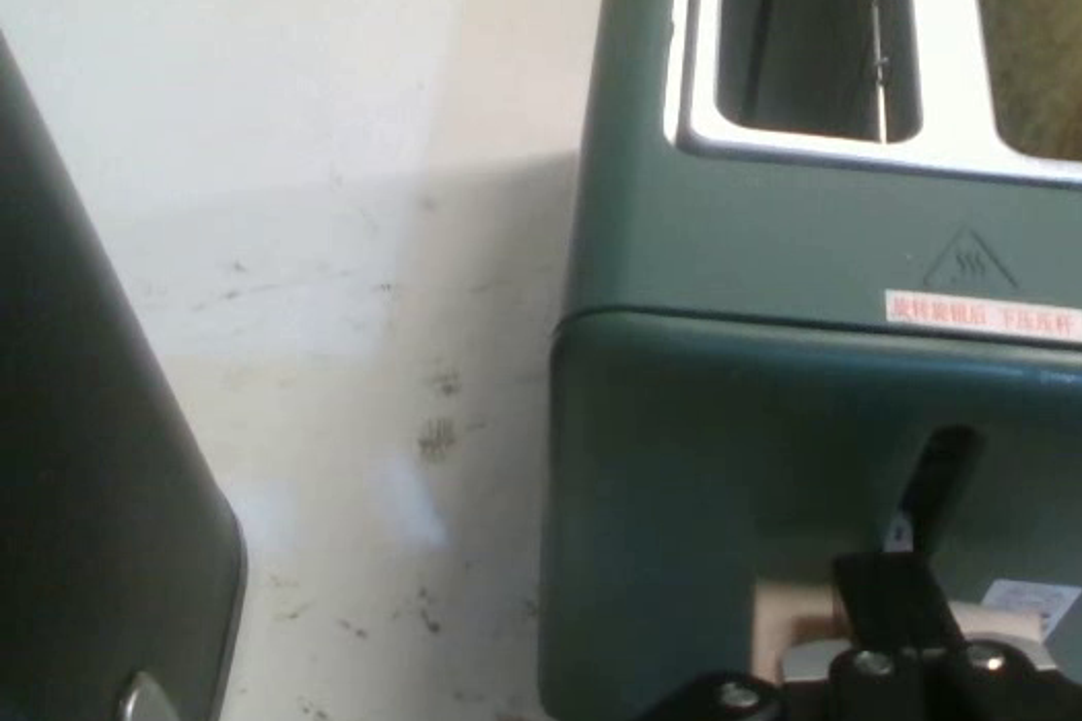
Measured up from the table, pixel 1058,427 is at 14.6 cm.
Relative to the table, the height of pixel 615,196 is 15.5 cm.
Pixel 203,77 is 0.0 cm above the table.
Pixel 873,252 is 15.7 cm above the table.
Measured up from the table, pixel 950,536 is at 11.2 cm.
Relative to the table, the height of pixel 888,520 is 11.6 cm.
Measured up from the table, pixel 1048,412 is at 14.9 cm.
